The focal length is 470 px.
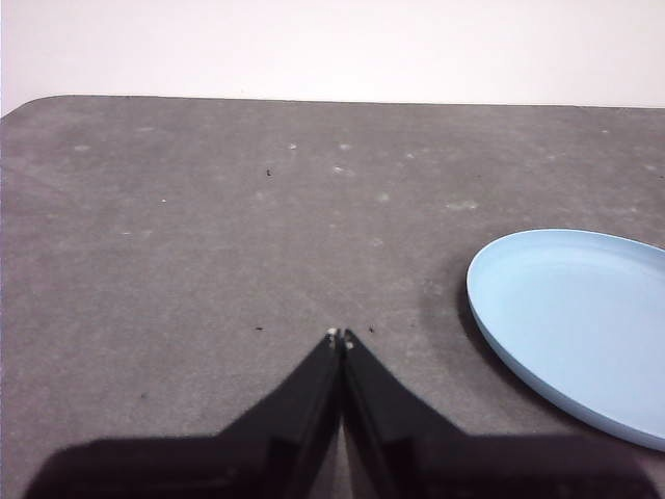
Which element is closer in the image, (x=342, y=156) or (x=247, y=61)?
(x=342, y=156)

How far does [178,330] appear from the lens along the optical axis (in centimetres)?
29.5

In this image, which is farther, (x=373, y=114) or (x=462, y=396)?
(x=373, y=114)

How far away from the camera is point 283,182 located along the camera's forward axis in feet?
1.585

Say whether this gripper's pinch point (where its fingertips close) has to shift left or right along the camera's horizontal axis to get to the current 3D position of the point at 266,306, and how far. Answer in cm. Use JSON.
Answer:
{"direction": "left", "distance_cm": 5.0}

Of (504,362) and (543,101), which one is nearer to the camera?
(504,362)

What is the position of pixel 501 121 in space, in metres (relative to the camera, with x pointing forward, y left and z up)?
(0.693, -0.235, 0.189)

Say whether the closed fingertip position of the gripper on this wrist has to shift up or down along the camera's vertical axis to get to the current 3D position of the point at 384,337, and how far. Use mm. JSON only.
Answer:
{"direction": "down", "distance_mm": 29}

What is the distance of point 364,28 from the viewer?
0.681 m

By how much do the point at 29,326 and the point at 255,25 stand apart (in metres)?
0.527

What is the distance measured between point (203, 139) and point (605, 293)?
453 mm

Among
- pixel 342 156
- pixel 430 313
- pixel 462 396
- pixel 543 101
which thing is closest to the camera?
pixel 462 396

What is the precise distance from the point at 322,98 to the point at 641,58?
19.83 inches

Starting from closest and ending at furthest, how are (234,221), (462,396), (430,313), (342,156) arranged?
(462,396) → (430,313) → (234,221) → (342,156)

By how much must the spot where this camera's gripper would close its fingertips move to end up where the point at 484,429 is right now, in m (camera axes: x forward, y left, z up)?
(0.114, -0.075, -0.067)

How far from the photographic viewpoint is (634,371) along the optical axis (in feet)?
0.927

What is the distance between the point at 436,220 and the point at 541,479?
0.392 metres

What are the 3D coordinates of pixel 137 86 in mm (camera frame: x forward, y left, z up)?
(694, 296, 239)

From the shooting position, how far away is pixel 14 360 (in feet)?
0.879

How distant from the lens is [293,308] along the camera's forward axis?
1.044 ft

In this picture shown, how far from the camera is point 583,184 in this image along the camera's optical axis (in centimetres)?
52.2

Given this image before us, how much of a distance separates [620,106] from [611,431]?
72.0 cm

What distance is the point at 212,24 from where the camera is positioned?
66.0cm

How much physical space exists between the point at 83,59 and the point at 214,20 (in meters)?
0.194

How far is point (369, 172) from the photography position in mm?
517

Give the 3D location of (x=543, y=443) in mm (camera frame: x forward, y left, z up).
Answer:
(56, -24, -23)

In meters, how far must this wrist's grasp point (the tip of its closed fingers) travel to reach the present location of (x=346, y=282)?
0.214
